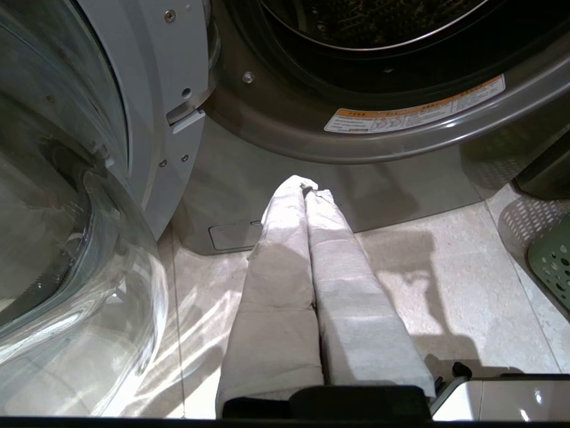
Operator: From where this photo was taken, how far away is the warning strip at (415, 112)? Answer in centimeters. Format: JSON
Robot: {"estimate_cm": 51.9}
Operator: what is distance of point (172, 66) to the camera
Answer in centimeters. Format: JSON
Robot: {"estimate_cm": 25.9}
Operator: please estimate depth for point (89, 117)
Answer in centimeters. Format: JSON
Robot: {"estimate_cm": 25.2}
Operator: Could you estimate how far point (298, 169) is from the camera? Answer in centimeters. Format: JSON
Robot: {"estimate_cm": 51.7}
Operator: Could you work out the distance between the warning strip at (415, 112) and point (336, 160)? Answer in centimeters. Format: JSON
Robot: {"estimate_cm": 12.0}
Operator: How far from the camera would you say point (207, 203) is? Answer in centimeters. Format: JSON
Robot: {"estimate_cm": 56.3}
Operator: Camera distance of point (336, 160)? Answer in centimeters. Format: JSON
Robot: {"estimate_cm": 52.0}
